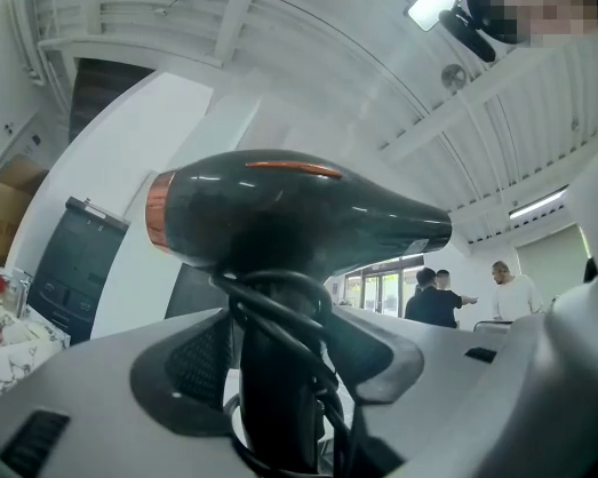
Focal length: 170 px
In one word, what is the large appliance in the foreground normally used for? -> Drying
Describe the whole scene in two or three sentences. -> A dark hair dryer with copper-coloured trim is upright in the foreground, with its black cord wrapped around it, between two dark gripper jaws. Behind it is a bright white room with a high beamed ceiling and glass doors. A few people are standing in the background on the right.
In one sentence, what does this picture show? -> It shows a close-up, wide-angle view of a dark hair dryer at a gripper's jaws in a white indoor space with people in the background.
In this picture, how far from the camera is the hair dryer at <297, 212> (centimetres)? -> The depth is 8.8 centimeters.
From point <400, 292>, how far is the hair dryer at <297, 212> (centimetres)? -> I'd say 624.0 centimeters.
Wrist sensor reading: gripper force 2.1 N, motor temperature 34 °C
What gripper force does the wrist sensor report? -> 2.1 N
